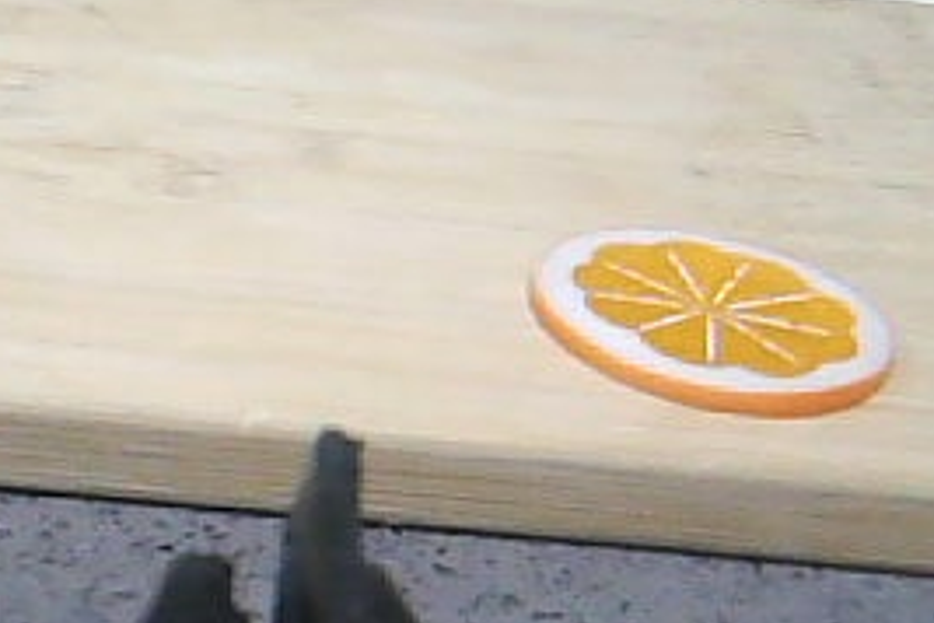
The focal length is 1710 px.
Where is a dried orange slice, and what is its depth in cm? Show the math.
Position in the image: (704, 320)
Edge pixels: (533, 278), (889, 367)
Span in the image = sqrt((889 - 533)^2 + (367 - 278)^2) = 367 px
Physical span ≈ 5.8 cm
Depth = focal length * physical span / span in the image = 1710 * 5.8 / 367 = 27.0 cm
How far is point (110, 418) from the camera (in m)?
0.249
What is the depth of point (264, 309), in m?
0.279
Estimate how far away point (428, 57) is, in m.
0.390
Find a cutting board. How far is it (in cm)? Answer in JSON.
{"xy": [15, 197], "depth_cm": 30.7}
